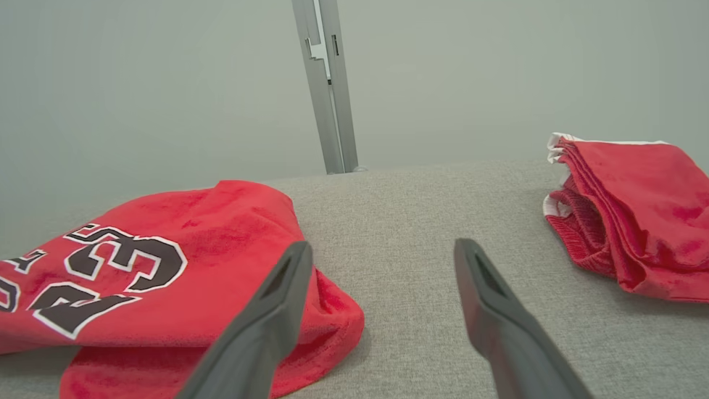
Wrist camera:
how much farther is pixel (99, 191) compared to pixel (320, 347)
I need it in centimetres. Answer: Roughly 54.9 centimetres
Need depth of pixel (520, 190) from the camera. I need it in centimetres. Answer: Roughly 35.0 centimetres
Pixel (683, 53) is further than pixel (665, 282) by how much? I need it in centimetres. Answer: Roughly 36.7 centimetres
